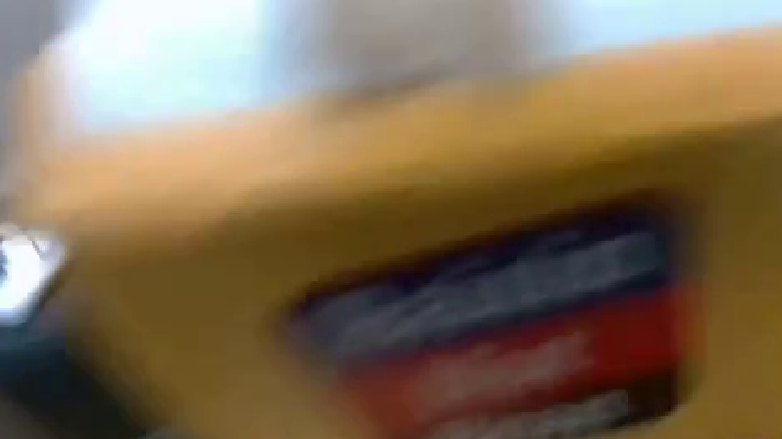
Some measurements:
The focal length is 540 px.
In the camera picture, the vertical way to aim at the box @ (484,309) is up.
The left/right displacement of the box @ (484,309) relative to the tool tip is 0.009 m to the left.
